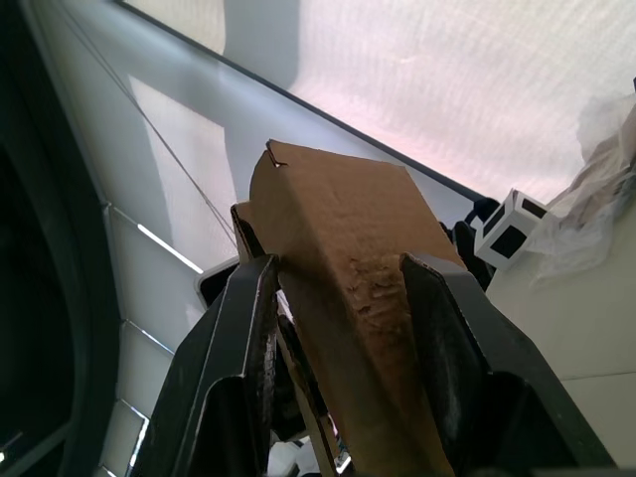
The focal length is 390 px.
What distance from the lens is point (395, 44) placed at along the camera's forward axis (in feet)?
3.010

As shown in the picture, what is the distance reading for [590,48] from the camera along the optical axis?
70.6 centimetres

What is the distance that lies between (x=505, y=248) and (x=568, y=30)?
16.98 inches

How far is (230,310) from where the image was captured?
0.239ft

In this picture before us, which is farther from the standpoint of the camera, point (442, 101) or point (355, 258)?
point (442, 101)

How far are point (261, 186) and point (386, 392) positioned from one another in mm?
65

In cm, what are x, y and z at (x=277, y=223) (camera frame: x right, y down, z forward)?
(-1.2, -0.4, 10.8)

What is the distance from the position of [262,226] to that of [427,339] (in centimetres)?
5.8

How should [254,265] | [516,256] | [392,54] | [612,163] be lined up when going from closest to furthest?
[254,265] < [612,163] < [516,256] < [392,54]

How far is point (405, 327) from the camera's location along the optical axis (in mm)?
93

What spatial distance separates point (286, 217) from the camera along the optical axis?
0.342 ft

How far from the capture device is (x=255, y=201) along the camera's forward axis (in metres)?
0.117

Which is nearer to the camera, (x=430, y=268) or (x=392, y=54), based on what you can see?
(x=430, y=268)

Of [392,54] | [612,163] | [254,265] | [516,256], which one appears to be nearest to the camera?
[254,265]

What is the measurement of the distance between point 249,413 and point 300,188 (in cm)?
5.9

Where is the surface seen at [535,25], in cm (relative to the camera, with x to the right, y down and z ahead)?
(41.4, -40.6, 73.1)

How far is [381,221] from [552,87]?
0.878 meters

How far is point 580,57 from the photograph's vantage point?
725 millimetres

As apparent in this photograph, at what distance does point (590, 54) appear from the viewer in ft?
2.337

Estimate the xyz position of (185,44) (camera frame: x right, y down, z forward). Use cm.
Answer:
(-40.7, -58.4, 116.0)

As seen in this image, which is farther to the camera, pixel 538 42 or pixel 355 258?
pixel 538 42

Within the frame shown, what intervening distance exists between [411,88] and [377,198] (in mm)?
960

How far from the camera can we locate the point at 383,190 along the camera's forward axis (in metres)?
0.129
